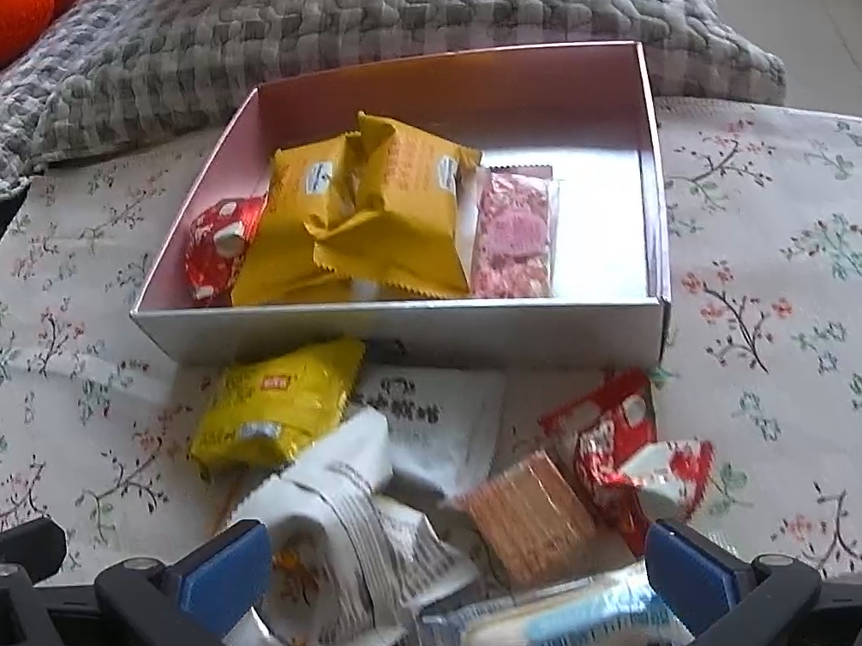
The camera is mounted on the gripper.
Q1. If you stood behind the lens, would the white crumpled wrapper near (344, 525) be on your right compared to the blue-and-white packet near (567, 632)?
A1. no

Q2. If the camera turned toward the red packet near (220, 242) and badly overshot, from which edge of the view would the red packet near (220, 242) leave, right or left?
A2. right

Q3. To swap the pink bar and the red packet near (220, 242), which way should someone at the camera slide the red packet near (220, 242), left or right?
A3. right

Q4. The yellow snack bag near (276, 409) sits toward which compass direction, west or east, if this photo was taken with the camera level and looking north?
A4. west

